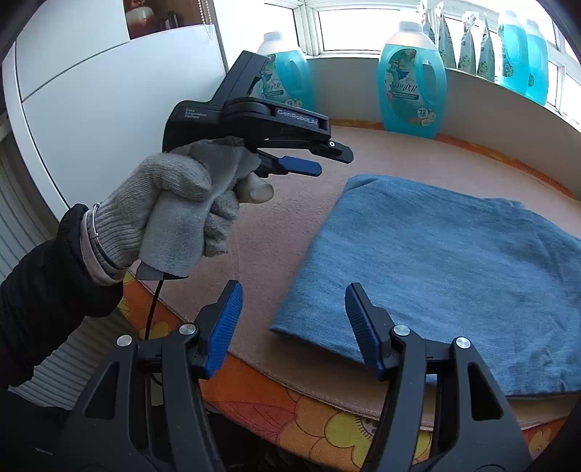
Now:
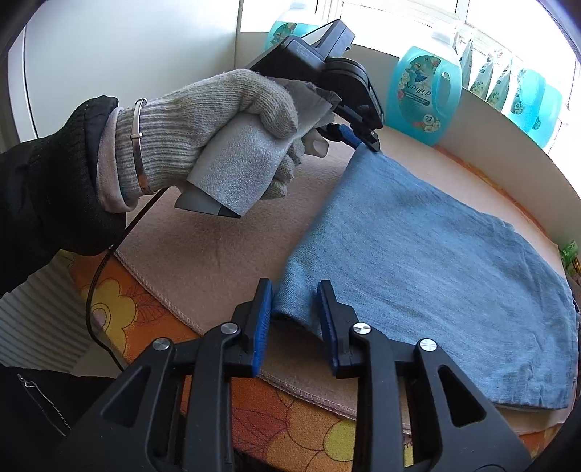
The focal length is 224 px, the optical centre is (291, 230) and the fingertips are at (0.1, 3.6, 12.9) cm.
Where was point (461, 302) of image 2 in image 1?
[459, 299]
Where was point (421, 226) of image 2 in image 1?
[414, 232]
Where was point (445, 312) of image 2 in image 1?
[438, 312]
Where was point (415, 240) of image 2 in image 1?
[407, 248]
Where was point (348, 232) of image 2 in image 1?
[336, 254]
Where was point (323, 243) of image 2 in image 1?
[312, 267]
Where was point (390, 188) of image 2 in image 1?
[379, 203]
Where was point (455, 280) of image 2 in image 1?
[452, 278]
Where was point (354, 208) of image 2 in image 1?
[340, 233]
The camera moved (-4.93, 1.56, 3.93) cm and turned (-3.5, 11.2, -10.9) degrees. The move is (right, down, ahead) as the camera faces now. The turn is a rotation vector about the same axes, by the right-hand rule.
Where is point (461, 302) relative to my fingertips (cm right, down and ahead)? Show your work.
In image 1: (459, 299)
Lens distortion: too large to triangulate
Depth ~ 15.3 cm
Right of the camera ~ 15.6 cm
Down from the camera ~ 6.6 cm
From the fingertips = (right, down, depth) - fingertips = (15.6, 6.6, 15.3) - (0.1, 3.6, 12.9) = (15.5, 3.0, 2.4) cm
Between the fingers? no
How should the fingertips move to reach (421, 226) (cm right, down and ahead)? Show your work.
In image 1: (414, 232)
Lens distortion: too large to triangulate
Depth ~ 20.4 cm
Right of the camera ~ 13.5 cm
Down from the camera ~ -0.4 cm
From the fingertips = (right, down, depth) - fingertips = (13.5, -0.4, 20.4) - (0.1, 3.6, 12.9) = (13.4, -4.0, 7.5) cm
Between the fingers? no
